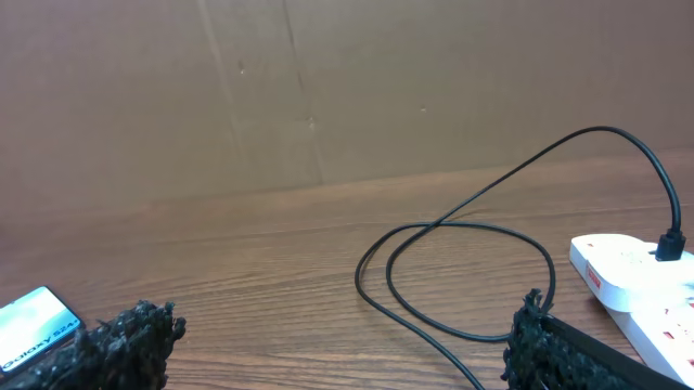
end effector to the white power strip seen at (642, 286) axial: 13 centimetres
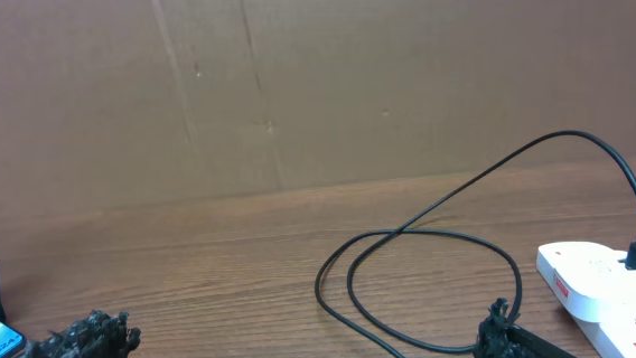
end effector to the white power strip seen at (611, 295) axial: 13 centimetres
